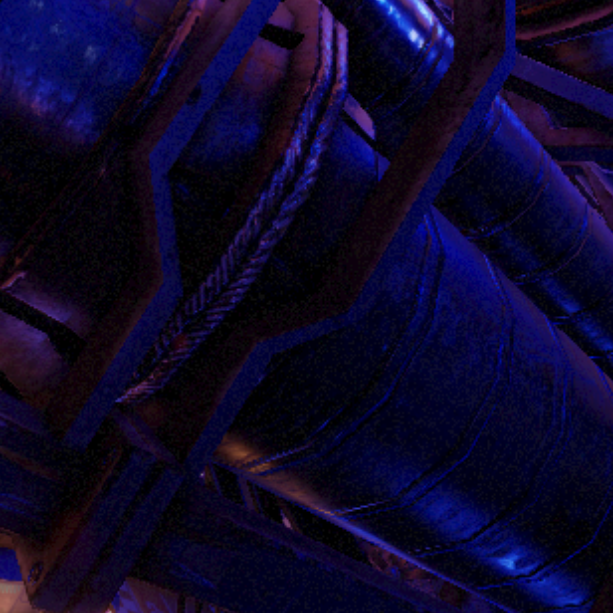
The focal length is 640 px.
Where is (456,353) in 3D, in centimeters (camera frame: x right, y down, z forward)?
(49, 15, 226)

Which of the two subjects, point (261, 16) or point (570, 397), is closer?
point (261, 16)

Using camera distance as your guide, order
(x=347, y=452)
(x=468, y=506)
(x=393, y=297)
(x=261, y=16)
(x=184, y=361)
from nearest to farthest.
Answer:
(x=261, y=16)
(x=184, y=361)
(x=393, y=297)
(x=347, y=452)
(x=468, y=506)

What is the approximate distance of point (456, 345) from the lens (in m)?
2.25

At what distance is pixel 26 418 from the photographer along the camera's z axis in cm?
128

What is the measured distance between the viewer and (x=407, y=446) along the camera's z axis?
2.29m

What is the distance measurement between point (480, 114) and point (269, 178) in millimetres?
626

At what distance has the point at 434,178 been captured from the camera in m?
1.67

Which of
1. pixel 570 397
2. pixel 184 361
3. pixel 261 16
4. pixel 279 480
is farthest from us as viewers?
pixel 570 397

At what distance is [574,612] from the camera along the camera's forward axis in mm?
3406

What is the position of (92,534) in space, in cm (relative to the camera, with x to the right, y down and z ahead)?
(-43, 45, 126)

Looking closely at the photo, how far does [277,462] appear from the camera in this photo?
2248 millimetres

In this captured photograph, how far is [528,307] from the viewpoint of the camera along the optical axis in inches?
112

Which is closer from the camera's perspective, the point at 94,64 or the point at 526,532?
the point at 94,64

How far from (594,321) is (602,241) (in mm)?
535

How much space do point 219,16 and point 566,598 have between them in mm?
3047

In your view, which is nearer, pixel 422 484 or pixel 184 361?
pixel 184 361

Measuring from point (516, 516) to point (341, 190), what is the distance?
1.64 meters

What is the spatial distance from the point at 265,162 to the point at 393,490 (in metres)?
1.41

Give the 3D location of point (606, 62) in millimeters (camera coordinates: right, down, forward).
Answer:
(1467, -1228, 3299)

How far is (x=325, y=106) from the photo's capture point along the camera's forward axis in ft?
5.22

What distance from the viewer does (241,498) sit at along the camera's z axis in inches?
109

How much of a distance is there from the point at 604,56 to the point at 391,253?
2321mm
